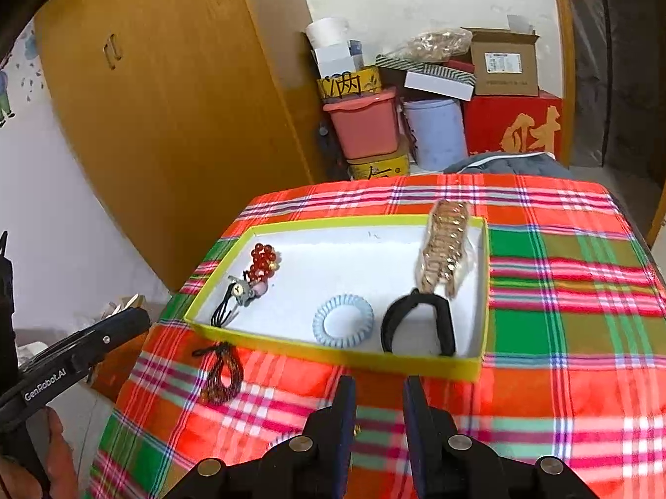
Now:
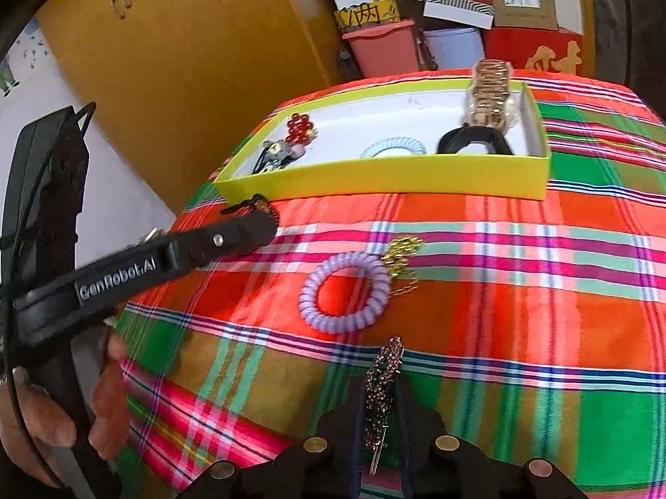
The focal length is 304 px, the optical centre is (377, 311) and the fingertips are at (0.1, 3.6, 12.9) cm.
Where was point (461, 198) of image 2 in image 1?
[401, 381]
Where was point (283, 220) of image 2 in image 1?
[246, 374]
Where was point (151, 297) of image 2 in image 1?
[135, 414]
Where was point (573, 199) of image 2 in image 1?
[507, 379]
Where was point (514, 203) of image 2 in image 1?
[449, 388]
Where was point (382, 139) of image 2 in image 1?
[337, 295]
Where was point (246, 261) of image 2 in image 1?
[216, 411]
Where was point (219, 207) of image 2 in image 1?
[190, 339]
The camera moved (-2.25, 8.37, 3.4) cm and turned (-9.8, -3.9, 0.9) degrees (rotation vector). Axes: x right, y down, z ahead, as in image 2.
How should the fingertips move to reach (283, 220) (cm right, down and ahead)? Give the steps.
In image 1: (246, 374)
Lens distortion: too large to triangulate
Estimated depth ≈ 21.7 cm
Right of the camera ≈ -7.2 cm
Down from the camera ≈ -7.0 cm
Offset = (right, down, depth) − fingertips = (-7.2, -7.0, 21.7) − (0.1, 3.6, 12.9) = (-7.3, -10.6, 8.8) cm
Between the fingers? no
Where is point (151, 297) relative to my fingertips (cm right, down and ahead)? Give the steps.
In image 1: (135, 414)
Lens distortion: too large to triangulate
Estimated depth ≈ 23.2 cm
Right of the camera ≈ -21.7 cm
Down from the camera ≈ -1.3 cm
Offset = (right, down, depth) − fingertips = (-21.7, -1.3, 23.2) − (0.1, 3.6, 12.9) = (-21.8, -4.9, 10.3) cm
Between the fingers? no
